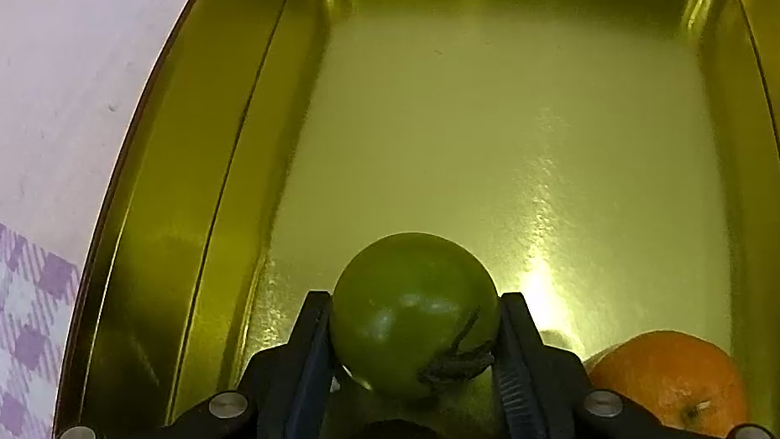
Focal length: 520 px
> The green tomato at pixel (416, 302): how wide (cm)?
About 3.5 cm
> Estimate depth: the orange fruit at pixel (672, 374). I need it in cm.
About 9.0 cm
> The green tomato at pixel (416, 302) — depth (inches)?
About 3.9 in
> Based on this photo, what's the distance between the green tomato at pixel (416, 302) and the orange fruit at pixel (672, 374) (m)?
About 0.054 m
